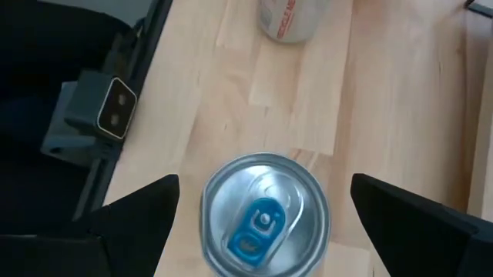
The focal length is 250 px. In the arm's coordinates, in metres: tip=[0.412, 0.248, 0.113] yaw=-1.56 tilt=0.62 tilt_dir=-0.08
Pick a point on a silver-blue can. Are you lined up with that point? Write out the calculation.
Silver-blue can: at (266, 211)
Spot straight below the gripper: (268, 182)
Gap right in the image ≈ -0.004 m
Gap up in the image ≈ -0.012 m
Image right, in the arm's axes = (cos(yaw), sin(yaw)) = (cos(-1.56), sin(-1.56)) = (0.011, -1.000)
Image up, in the arm's axes = (-sin(yaw), cos(yaw)) = (1.000, 0.011)
Move = gap right × image right + gap up × image up = -0.004 × (0.011, -1.000) + (-0.012) × (1.000, 0.011) = (-0.012, 0.004) m
Target = tip + move = (0.412, 0.248) + (-0.012, 0.004) = (0.400, 0.252) m
Distance to move = √((-0.012)² + 0.004²) = 0.013 m
Lined up (within 0.02 m)? 0.013 < 0.02, so yes
